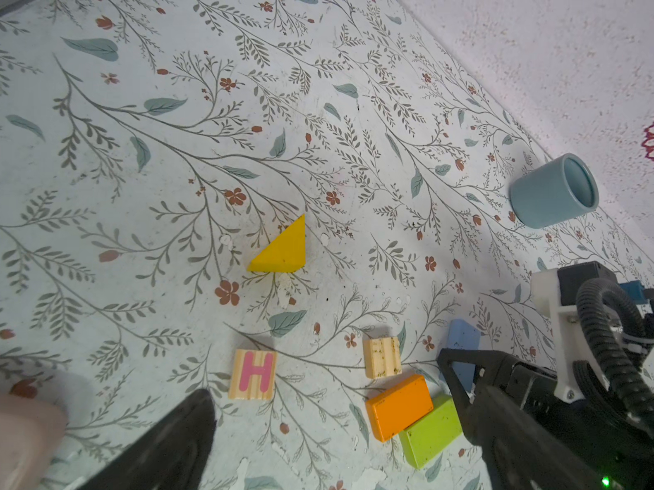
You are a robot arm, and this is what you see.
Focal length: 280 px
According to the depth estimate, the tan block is 23.9 centimetres from the camera.
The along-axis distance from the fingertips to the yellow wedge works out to 12.7 centimetres.
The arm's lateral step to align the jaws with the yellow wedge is 4.9 centimetres to the left.
